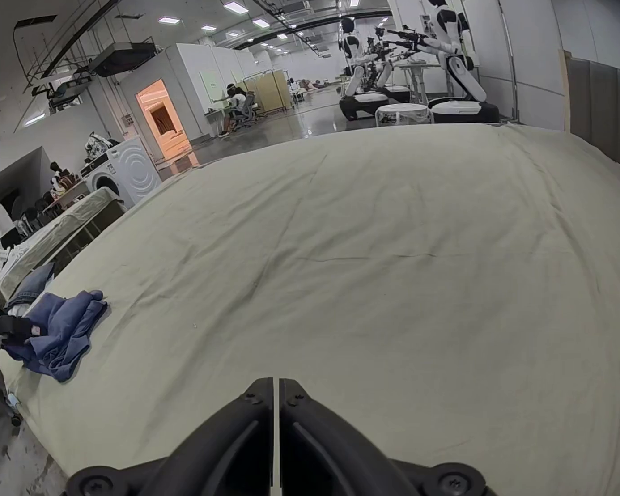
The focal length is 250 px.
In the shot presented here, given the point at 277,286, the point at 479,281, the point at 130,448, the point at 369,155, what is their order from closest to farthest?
1. the point at 130,448
2. the point at 479,281
3. the point at 277,286
4. the point at 369,155

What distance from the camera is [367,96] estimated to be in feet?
10.778

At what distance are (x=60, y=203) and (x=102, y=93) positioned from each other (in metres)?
5.427

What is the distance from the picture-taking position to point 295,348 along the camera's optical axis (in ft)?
0.736

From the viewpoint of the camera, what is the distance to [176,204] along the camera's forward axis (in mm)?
707

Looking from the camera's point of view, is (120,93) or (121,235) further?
(120,93)

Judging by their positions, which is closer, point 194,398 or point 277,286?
point 194,398

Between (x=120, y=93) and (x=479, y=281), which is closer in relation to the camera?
(x=479, y=281)

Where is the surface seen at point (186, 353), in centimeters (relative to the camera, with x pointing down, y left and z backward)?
(11.5, 13.4, -23.9)

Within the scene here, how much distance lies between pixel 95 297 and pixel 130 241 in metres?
0.265

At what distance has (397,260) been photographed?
0.295m

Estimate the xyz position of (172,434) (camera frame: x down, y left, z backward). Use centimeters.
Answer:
(16.7, 11.9, -16.2)

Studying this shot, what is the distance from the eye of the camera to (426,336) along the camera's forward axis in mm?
206

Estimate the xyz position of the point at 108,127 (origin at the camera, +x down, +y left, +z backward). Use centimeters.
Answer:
(-378.2, 569.1, -535.8)

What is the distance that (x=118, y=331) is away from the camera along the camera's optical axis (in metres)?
0.288

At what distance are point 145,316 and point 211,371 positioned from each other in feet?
0.546

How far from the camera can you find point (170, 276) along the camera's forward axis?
372 millimetres

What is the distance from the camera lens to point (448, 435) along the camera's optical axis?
0.133m

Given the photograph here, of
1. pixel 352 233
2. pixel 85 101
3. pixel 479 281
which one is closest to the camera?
pixel 479 281

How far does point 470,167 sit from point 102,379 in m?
0.748

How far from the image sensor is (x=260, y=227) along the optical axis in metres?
0.432

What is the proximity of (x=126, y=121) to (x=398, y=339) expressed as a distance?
340.10 inches

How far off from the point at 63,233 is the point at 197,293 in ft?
5.451
